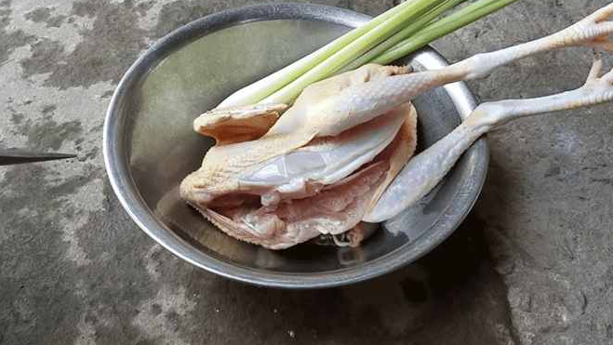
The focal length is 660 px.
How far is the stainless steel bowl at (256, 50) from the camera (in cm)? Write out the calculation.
Opposite edges: (103, 150), (490, 150)
True size ~ 28.7 cm
Apparent size = 490 - 103 = 387 px
Distance = focal length * true size / apparent size = 660 * 28.7 / 387 = 48.9 cm
